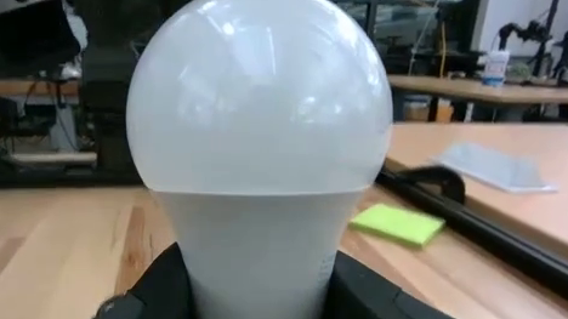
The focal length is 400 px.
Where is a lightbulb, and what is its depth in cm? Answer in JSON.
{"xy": [259, 117], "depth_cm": 6.8}
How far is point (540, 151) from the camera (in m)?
0.746
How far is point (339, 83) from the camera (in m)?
0.070
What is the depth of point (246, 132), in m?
0.069
